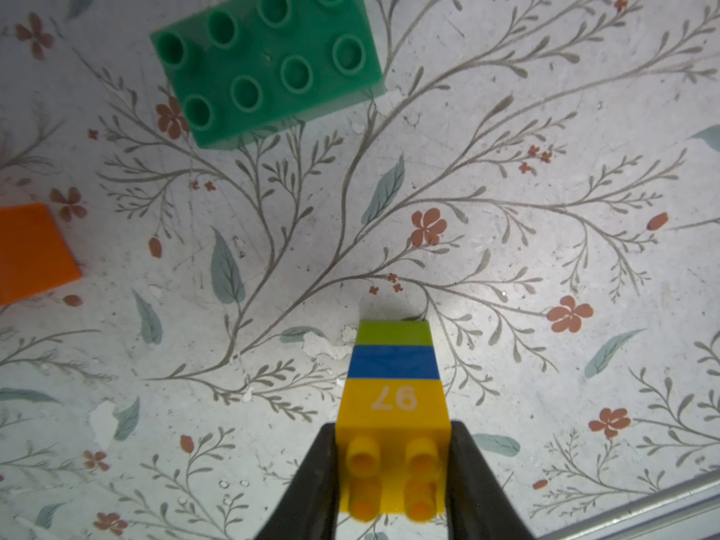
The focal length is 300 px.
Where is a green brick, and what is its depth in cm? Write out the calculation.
Position in the image: (263, 62)
Edge pixels: (174, 91), (369, 27)
Apparent size = sqrt((369 - 174)**2 + (91 - 27)**2) = 205 px
Physical size ~ 5.8 cm
Distance = focal length * physical size / apparent size = 300 * 5.8 / 205 = 8.5 cm
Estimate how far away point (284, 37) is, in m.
0.082
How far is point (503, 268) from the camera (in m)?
0.125
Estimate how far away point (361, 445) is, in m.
0.076
